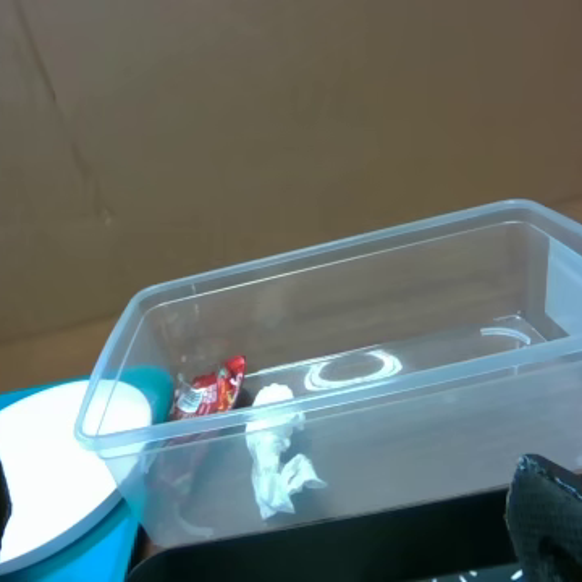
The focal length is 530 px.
Does the white tissue seen at x=280, y=479 lie on the left-hand or right-hand side of the gripper? -> Right.
Quick check: fingertips to the white tissue seen at x=280, y=479, along the approach axis, how far? -> 144 mm.
